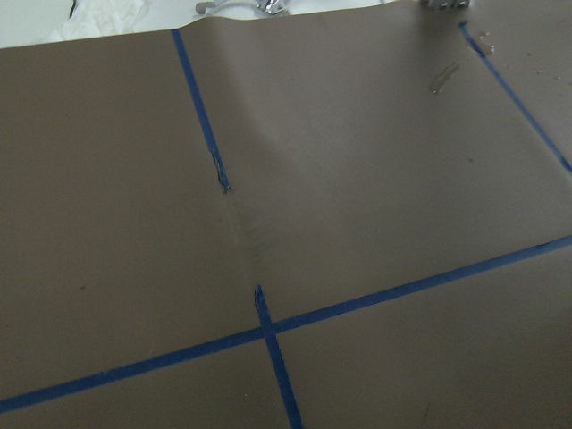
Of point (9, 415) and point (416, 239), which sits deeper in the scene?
I'd go with point (416, 239).
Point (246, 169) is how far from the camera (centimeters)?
Its depth is about 38.7 cm.
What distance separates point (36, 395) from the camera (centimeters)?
I'd say 29.0 cm.
